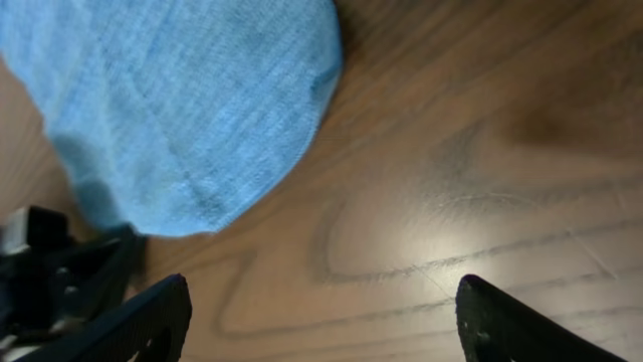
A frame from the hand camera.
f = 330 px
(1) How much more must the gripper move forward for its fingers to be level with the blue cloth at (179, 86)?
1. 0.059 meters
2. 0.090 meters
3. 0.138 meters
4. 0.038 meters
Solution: 3. 0.138 meters
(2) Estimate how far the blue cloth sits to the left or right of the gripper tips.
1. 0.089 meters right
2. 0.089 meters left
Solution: 2. 0.089 meters left
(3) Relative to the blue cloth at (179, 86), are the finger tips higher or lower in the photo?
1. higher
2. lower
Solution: 2. lower
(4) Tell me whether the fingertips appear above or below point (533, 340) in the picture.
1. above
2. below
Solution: 1. above
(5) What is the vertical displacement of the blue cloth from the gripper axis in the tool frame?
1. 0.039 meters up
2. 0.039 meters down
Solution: 1. 0.039 meters up
